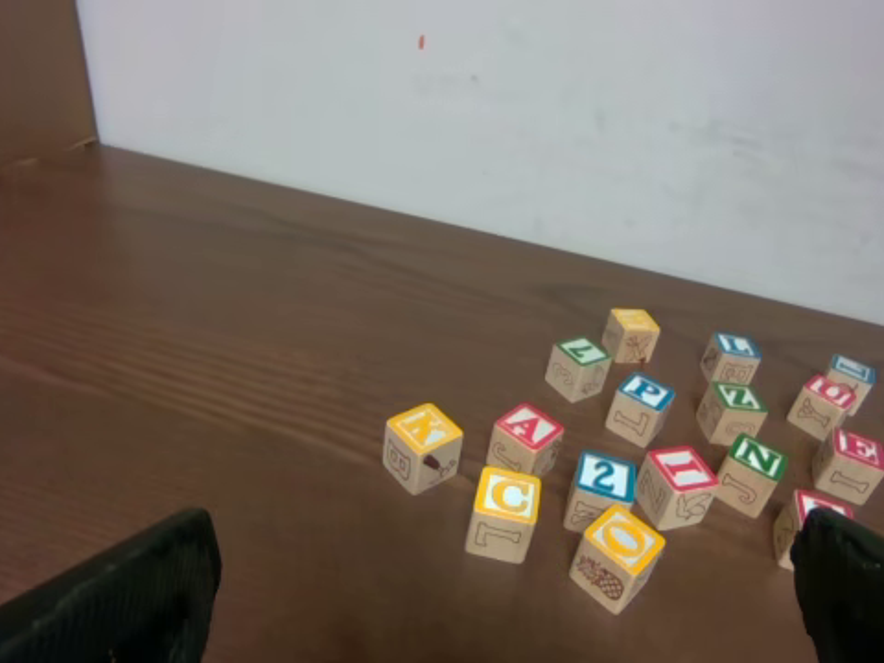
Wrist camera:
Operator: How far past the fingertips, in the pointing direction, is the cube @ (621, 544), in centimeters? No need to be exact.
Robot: It's 13 centimeters.
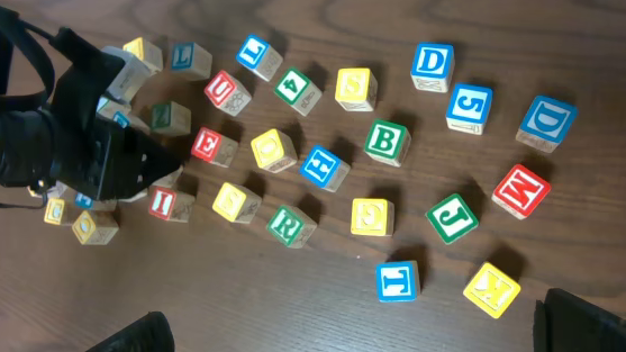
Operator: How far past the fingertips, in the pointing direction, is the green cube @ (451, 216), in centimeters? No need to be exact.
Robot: It's 18 centimeters.
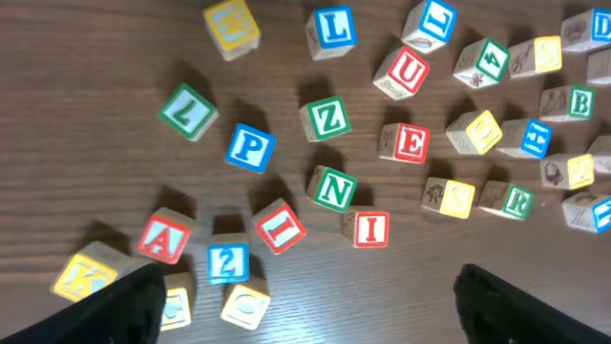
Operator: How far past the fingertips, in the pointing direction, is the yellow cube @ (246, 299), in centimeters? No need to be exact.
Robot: It's 10 centimeters.
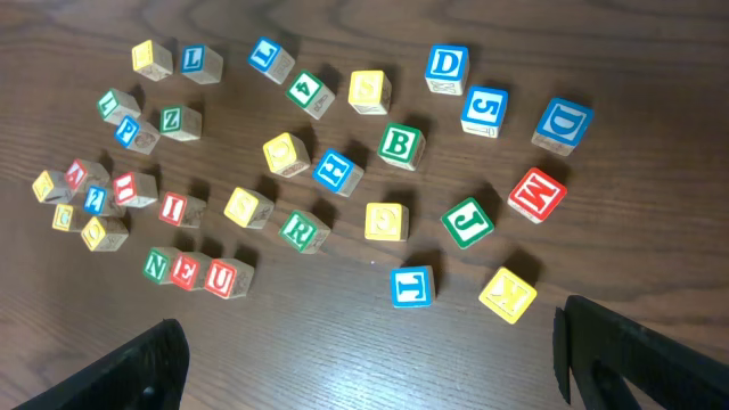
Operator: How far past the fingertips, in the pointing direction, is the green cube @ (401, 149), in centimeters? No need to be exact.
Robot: It's 23 centimeters.
